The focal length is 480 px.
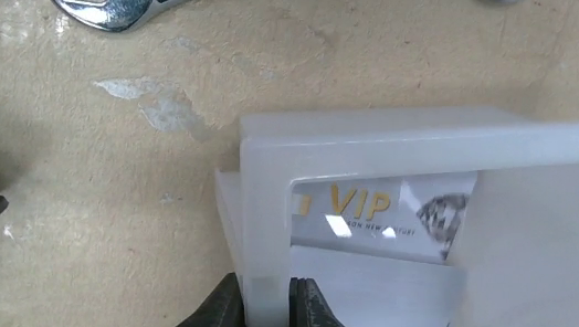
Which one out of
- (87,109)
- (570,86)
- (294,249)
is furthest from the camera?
(570,86)

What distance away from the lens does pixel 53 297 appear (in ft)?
0.593

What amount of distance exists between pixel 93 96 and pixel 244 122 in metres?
0.052

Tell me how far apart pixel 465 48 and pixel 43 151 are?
162 millimetres

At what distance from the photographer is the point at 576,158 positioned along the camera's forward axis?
0.398 feet

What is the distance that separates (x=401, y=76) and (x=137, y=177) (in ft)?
0.353

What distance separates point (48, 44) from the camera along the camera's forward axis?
0.518 ft

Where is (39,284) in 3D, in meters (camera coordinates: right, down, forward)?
(-0.095, 0.046, 0.178)

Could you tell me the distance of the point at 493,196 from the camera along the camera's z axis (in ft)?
0.623

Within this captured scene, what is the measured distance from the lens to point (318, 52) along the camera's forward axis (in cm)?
17.9

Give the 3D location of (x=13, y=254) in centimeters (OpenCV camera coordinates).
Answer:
(-10.1, 3.4, 17.3)

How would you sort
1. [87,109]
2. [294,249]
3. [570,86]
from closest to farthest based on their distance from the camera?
1. [87,109]
2. [294,249]
3. [570,86]

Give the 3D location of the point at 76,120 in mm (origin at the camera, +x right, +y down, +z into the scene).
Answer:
(-73, -14, 166)

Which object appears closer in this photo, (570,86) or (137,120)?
(137,120)

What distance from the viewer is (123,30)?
160mm

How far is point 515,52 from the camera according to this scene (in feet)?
0.650

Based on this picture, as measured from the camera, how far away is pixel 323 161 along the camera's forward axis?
0.344 feet

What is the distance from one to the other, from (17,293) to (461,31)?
19.8 centimetres

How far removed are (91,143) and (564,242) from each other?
6.53 inches

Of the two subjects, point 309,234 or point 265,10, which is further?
point 309,234

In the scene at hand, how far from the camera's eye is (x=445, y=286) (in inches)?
8.24

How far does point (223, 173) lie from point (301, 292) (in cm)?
7.3

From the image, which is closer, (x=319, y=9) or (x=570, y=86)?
(x=319, y=9)
